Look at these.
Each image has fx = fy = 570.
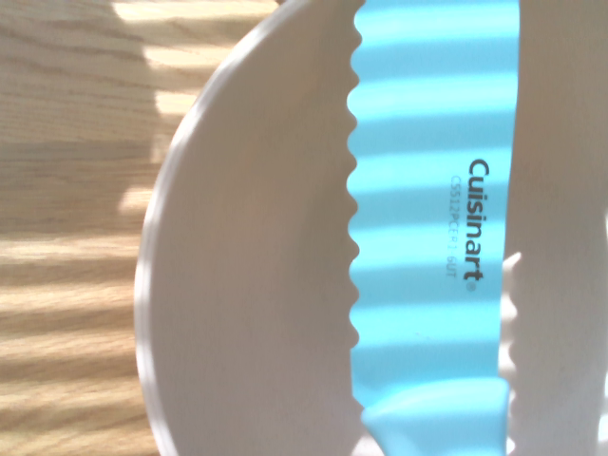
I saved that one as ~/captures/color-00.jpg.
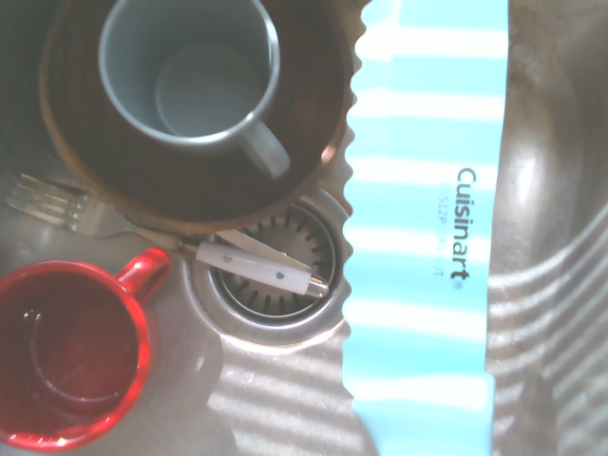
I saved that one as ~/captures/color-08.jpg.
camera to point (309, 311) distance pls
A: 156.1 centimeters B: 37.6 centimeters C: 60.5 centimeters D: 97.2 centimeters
B
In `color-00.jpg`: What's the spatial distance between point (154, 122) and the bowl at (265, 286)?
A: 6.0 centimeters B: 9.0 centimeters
B
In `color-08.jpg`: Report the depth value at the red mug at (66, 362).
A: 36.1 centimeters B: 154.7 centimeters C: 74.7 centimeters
A
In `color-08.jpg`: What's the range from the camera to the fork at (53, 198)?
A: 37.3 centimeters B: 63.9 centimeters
A
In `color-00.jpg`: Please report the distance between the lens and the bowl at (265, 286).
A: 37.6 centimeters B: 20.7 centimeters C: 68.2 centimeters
B
